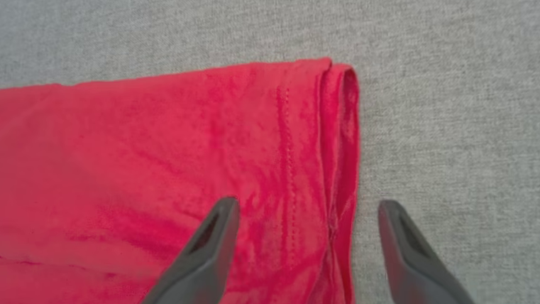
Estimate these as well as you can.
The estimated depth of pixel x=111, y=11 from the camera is 20 centimetres.
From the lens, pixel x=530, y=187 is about 11 centimetres away.
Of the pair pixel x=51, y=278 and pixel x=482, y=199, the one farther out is pixel x=51, y=278.
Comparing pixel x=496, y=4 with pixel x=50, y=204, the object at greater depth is pixel x=50, y=204.
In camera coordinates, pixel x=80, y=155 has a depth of 16 centimetres.
